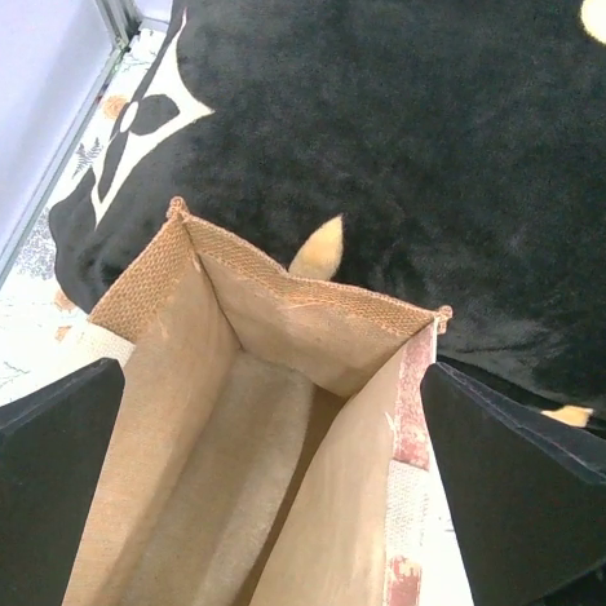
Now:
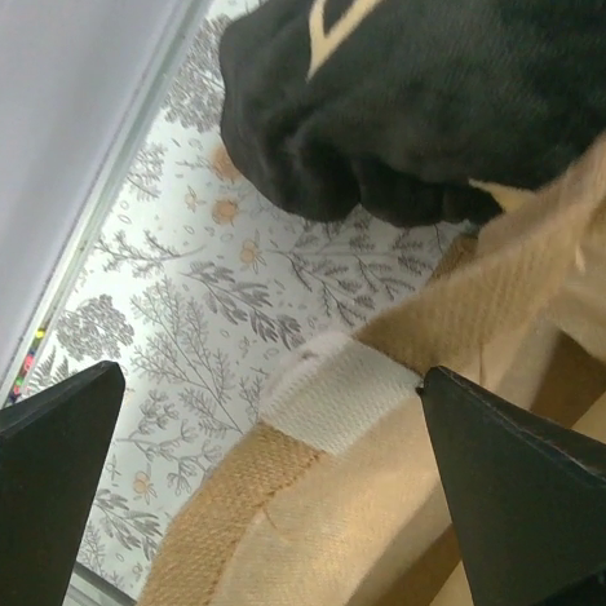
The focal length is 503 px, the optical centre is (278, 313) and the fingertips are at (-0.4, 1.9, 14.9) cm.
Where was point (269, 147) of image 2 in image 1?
[81, 276]
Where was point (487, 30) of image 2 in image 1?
[171, 190]
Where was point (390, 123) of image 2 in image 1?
[144, 247]
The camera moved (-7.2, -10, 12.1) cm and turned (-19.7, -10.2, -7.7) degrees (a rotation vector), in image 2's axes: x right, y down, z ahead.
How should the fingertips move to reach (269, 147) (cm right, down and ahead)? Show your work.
Match in image 1: (81, 276)
Lens distortion: small
Without the rotation = (81, 276) rotated by (19.7, 10.2, 7.7) degrees = (184, 75)
Parallax in x = 184 - 269 = -85 px
Pixels from centre = 184 - 278 = -94 px
Depth = (focal length · move right - pixels from centre · move ahead) / parallax = (503 · (-7.2) - (-94) · 12.1) / (-85) = (-3621.6 - (-1137.4)) / (-85) = -2484.2 / (-85) = 29.2 cm
Right of the camera = (x - centre x) · depth / focal length = (269 - 278) · 29.2 / 503 = -0.5 cm
Down from the camera = (y - centre y) · depth / focal length = (147 - 313) · 29.2 / 503 = -9.6 cm
From the fingertips = (right, down, depth) - fingertips = (-0.5, -9.6, 29.2) - (-0.4, 1.9, 14.9) = (-0.1, -11.5, 14.3) cm
Between the fingers? no
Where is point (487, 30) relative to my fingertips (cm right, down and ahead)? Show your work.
Match in image 1: (171, 190)
Lens distortion: small
Without the rotation = (171, 190) rotated by (19.7, 10.2, 7.7) degrees = (285, -24)
Parallax in x = 285 - 487 = -202 px
Pixels from centre = 285 - 278 = 7 px
Depth = (focal length · move right - pixels from centre · move ahead) / parallax = (503 · (-7.2) - 7 · 12.1) / (-202) = (-3621.6 - 84.7) / (-202) = -3706.3 / (-202) = 18.3 cm
Right of the camera ≈ 7.7 cm
Down from the camera ≈ -10.5 cm
From the fingertips = (right, down, depth) - fingertips = (7.7, -10.5, 18.3) - (-0.4, 1.9, 14.9) = (8.1, -12.4, 3.4) cm
Between the fingers? no
